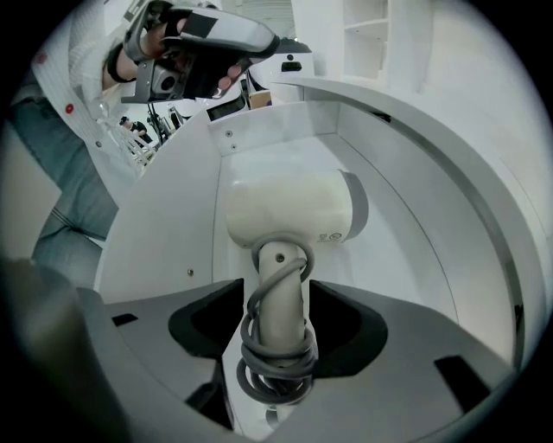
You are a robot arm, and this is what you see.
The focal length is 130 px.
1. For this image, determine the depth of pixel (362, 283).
0.124 m
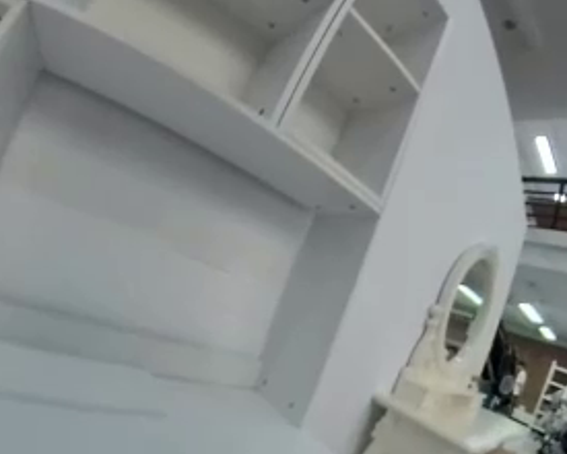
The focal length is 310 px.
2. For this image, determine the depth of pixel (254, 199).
0.779 m
